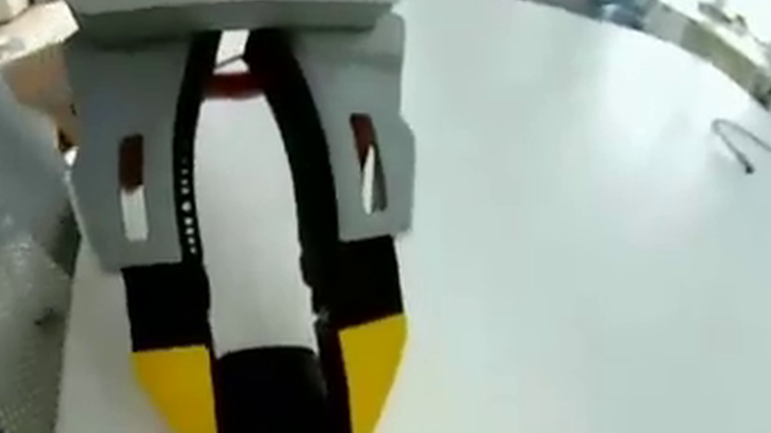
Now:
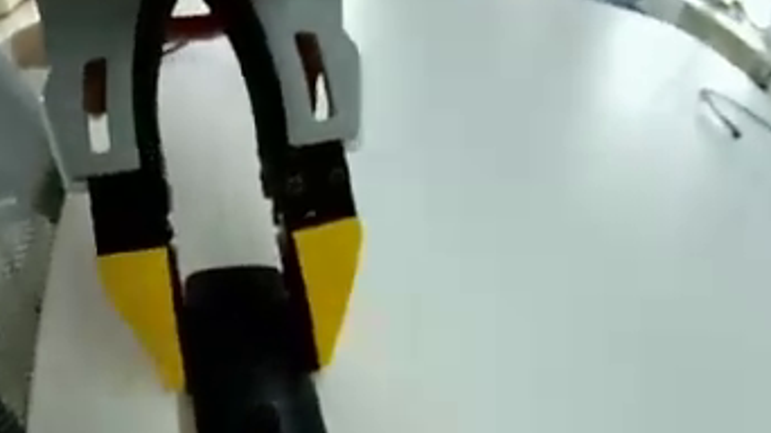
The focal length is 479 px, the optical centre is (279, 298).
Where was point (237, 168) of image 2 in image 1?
[268, 230]
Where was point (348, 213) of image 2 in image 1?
[395, 309]
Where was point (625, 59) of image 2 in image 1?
[638, 89]
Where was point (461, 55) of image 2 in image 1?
[480, 91]
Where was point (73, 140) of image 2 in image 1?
[106, 225]
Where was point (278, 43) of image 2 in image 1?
[331, 125]
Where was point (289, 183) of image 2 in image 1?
[337, 282]
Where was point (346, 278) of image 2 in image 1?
[388, 374]
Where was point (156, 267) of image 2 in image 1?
[196, 366]
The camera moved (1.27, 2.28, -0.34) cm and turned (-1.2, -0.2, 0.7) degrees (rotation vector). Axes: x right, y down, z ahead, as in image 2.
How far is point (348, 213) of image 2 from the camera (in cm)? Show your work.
Same point in image 1: (395, 309)
Lens distortion: small
With the camera's turn undone = (395, 309) rotated by (1.2, 0.2, -0.7) degrees = (397, 298)
Parallax in y = 298 - 213 = 85 px
Pixels from centre = 298 - 298 = 0 px
Depth = (focal length · move down - pixels from centre · move ahead) / parallax = (479 · 2.28 - 0 · (-0.34)) / 85 = (1092.12 - 0) / 85 = 1092.12 / 85 = 12.8 cm
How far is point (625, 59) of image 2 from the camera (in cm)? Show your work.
Same point in image 1: (638, 89)
Lens distortion: too large to triangulate
Depth by eye ≈ 40.0 cm
